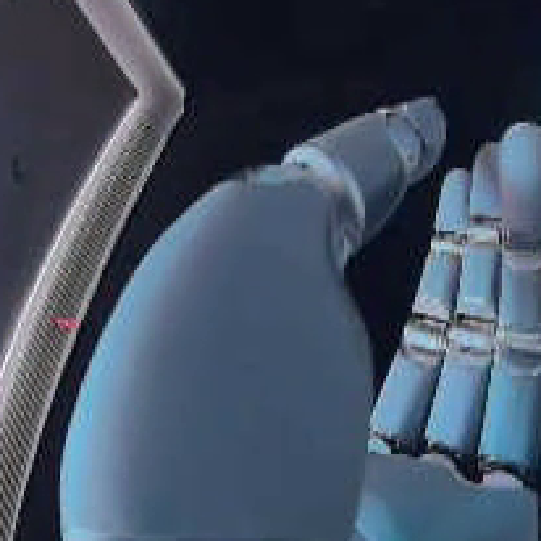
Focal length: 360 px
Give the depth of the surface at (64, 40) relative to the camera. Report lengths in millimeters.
about 1260 mm
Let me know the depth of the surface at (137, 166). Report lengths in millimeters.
about 1558 mm
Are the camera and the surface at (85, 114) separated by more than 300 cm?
no
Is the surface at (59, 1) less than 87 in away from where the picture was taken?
yes
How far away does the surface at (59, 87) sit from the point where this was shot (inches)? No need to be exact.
about 50 in
